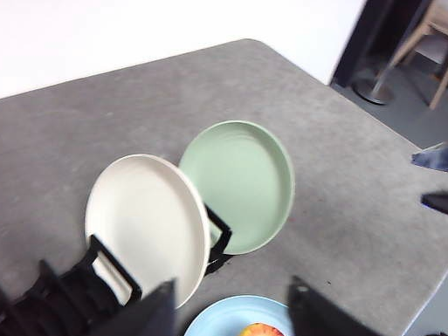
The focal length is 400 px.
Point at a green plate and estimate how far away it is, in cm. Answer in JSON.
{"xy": [238, 166], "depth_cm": 61.7}
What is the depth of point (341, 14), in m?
1.43
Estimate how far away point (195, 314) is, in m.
0.56
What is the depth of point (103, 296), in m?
0.52
